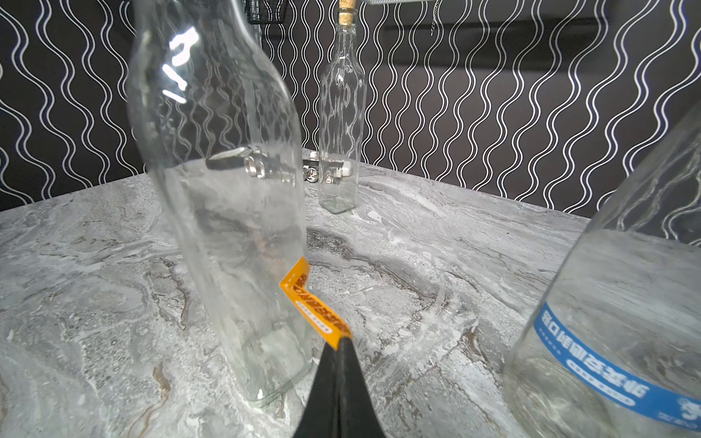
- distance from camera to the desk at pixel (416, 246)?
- I'd say 347 millimetres.
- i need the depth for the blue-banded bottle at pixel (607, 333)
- I'd say 122 millimetres.
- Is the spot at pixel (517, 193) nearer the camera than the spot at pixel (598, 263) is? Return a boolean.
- false
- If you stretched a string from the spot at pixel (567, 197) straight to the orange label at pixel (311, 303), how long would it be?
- roughly 598 millimetres
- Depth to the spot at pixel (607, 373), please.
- I'd say 123 millimetres.
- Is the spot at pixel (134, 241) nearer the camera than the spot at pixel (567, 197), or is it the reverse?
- The spot at pixel (134, 241) is closer.
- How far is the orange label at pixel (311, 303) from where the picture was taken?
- I'd say 115 millimetres.
